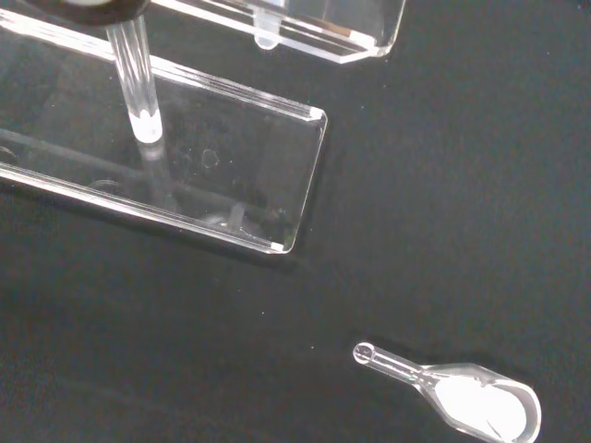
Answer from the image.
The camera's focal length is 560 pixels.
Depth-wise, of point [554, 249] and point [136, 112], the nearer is point [136, 112].
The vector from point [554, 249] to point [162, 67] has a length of 10.6 inches.
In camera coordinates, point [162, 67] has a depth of 13.8 inches.
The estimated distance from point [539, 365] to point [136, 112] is 10.6 inches.
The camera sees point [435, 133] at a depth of 14.4 inches.
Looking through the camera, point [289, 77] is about 14.3 inches away.
